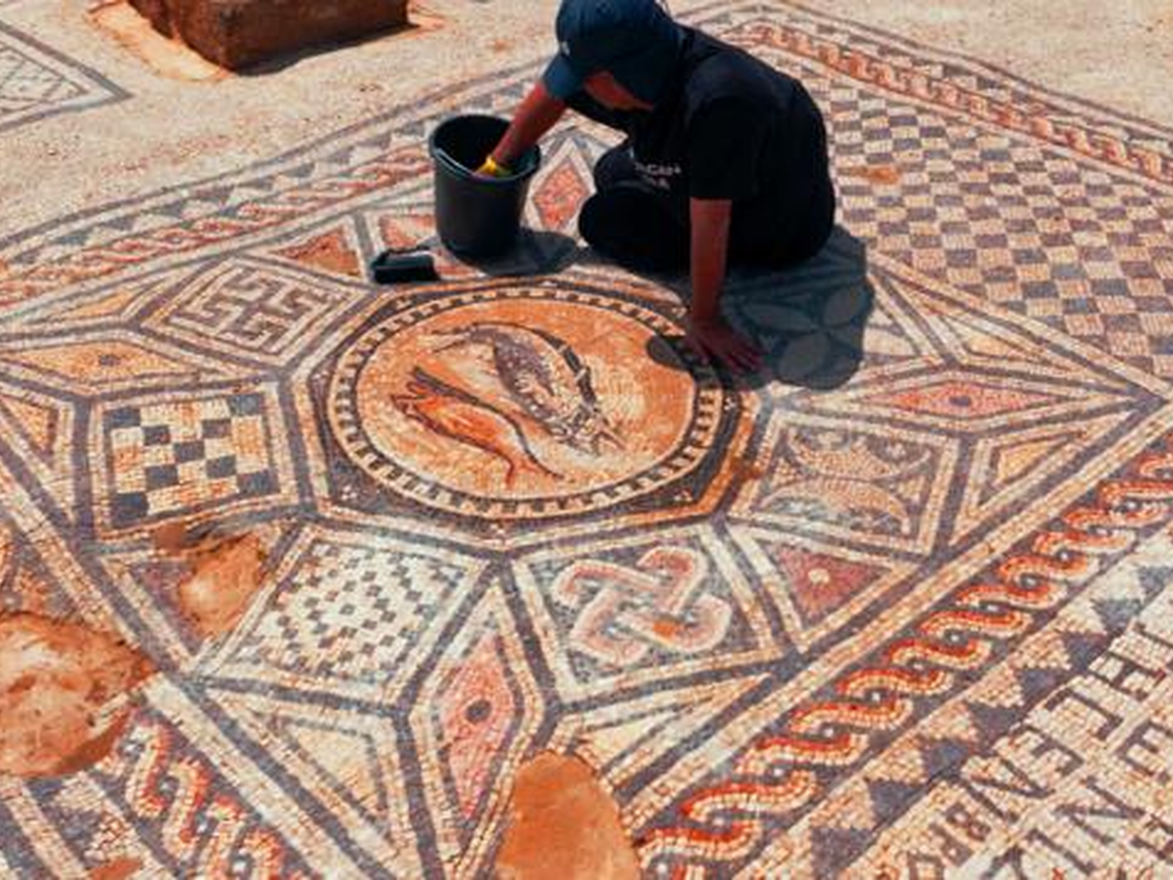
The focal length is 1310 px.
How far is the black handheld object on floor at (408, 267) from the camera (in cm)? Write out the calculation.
Endpoints: (368, 268), (435, 263)
Physical span ≈ 16.5 cm
Span in the image = √((435 − 368)² + (268 − 263)²) = 67 px
Depth = focal length × physical span / span in the image = 1310 × 16.5 / 67 = 322.6 cm
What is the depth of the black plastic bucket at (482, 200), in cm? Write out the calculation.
Endpoints: (481, 112), (481, 263)
Physical span ≈ 36.9 cm
Span in the image = 263 − 112 = 151 px
Depth = focal length × physical span / span in the image = 1310 × 36.9 / 151 = 320.1 cm
